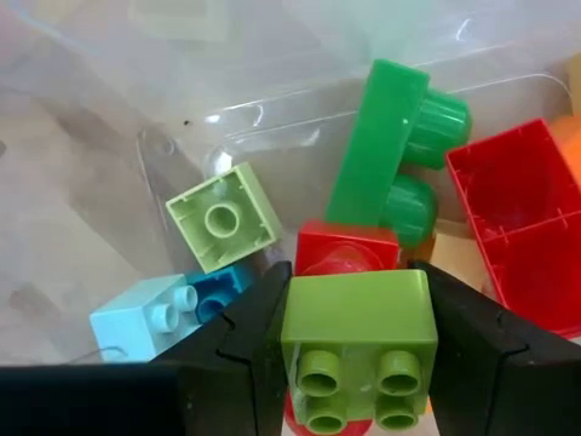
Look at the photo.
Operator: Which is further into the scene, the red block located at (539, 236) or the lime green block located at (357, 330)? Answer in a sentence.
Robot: Of the red block located at (539, 236) and the lime green block located at (357, 330), the one farther from the camera is the red block.
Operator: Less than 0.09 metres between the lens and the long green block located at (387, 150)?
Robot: no
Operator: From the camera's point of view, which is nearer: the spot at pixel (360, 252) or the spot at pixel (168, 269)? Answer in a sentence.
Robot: Of the spot at pixel (360, 252) and the spot at pixel (168, 269), the one in front from the camera's view is the spot at pixel (360, 252).
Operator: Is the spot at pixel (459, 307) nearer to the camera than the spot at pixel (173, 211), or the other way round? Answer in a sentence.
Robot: Weighing the spot at pixel (173, 211) against the spot at pixel (459, 307) for camera distance, the nearer is the spot at pixel (459, 307).
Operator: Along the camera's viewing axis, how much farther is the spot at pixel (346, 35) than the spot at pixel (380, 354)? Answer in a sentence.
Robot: Depth-wise, the spot at pixel (346, 35) exceeds the spot at pixel (380, 354) by 0.076 metres.
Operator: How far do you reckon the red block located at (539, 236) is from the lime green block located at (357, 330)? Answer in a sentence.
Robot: In the real scene, the red block located at (539, 236) and the lime green block located at (357, 330) are separated by 0.072 metres, point to point.
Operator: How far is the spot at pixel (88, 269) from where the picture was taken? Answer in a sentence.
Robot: The range from the camera to the spot at pixel (88, 269) is 0.193 metres.
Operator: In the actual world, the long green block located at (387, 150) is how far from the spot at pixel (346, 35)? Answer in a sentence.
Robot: Going straight from the long green block located at (387, 150) to the spot at pixel (346, 35) covers 0.057 metres.
